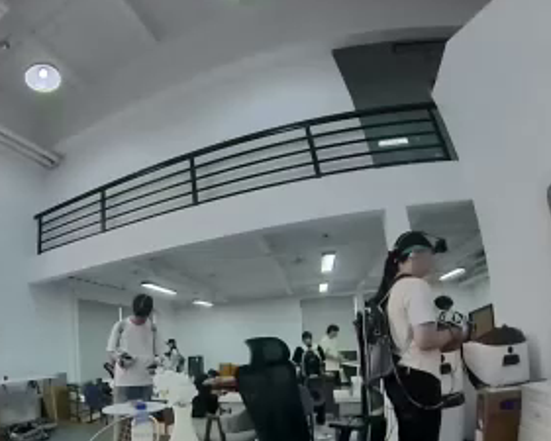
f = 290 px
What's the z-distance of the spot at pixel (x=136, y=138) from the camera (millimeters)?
4302 millimeters.
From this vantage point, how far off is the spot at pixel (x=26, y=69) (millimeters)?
Roughly 3203 millimeters from the viewpoint.
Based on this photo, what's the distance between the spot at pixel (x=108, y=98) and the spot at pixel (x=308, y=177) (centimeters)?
Approximately 338.5 centimeters.
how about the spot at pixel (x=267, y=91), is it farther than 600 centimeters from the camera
no
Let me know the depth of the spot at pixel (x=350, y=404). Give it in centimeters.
263.7 centimeters or so.
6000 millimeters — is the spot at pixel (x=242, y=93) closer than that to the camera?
yes
